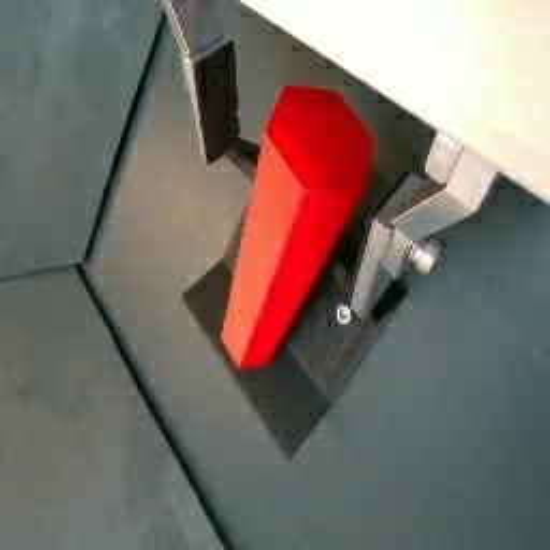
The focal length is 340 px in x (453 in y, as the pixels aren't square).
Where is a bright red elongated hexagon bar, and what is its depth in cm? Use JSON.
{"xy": [314, 164], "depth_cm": 10.8}
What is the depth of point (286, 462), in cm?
26.2
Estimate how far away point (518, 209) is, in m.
0.175
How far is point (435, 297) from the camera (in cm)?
19.9
